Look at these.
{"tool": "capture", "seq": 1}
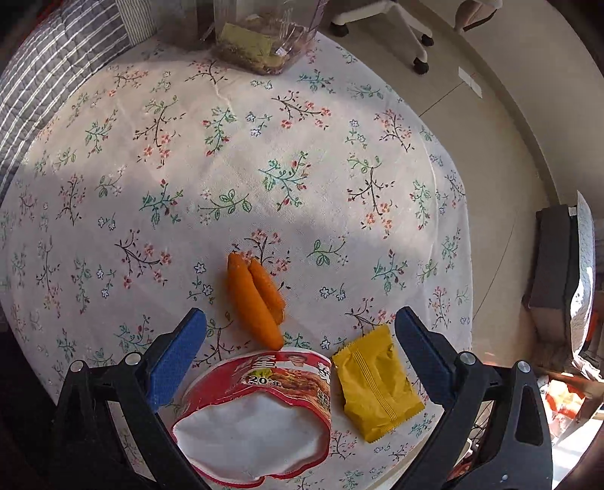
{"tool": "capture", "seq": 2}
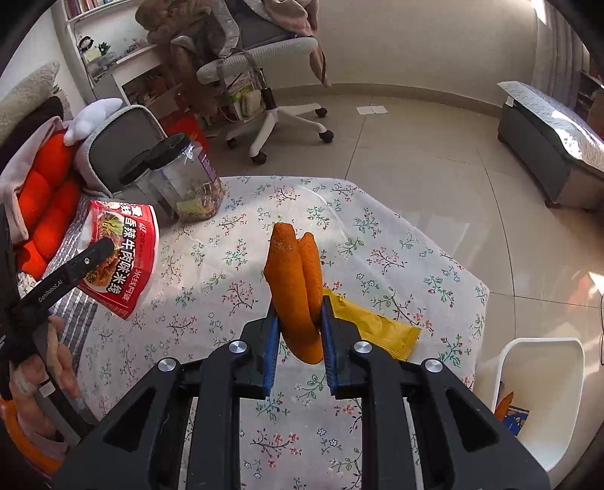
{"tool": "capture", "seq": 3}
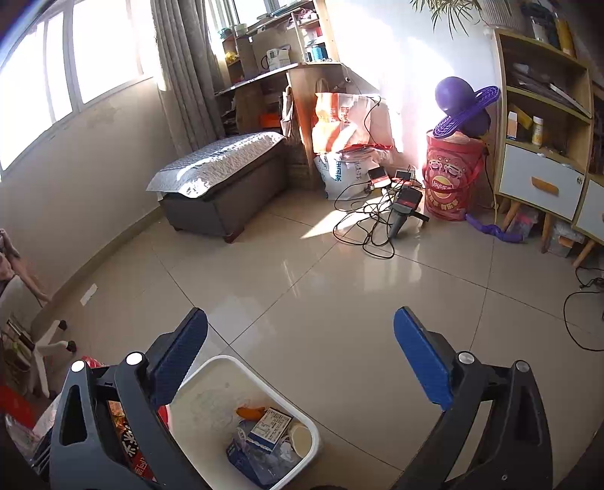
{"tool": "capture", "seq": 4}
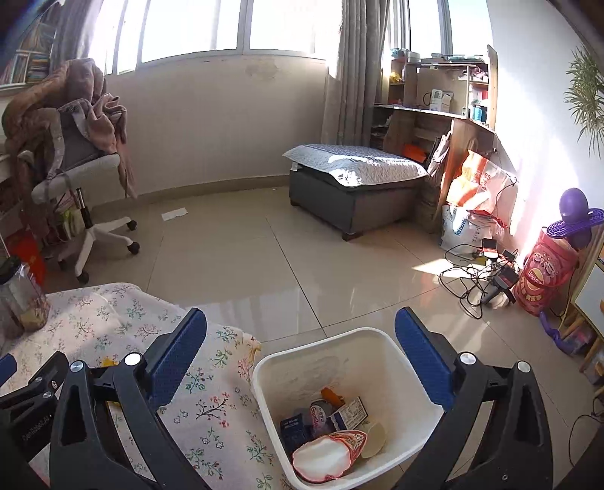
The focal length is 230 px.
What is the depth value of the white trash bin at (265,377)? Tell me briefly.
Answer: About 29.4 centimetres.
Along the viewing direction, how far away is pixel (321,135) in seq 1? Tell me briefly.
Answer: 20.1 centimetres.
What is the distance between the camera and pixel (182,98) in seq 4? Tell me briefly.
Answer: I'd say 121.3 centimetres.
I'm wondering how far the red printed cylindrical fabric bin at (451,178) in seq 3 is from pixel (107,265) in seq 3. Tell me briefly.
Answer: About 199.5 centimetres apart.
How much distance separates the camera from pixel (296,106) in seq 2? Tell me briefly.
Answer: Approximately 105.9 centimetres.
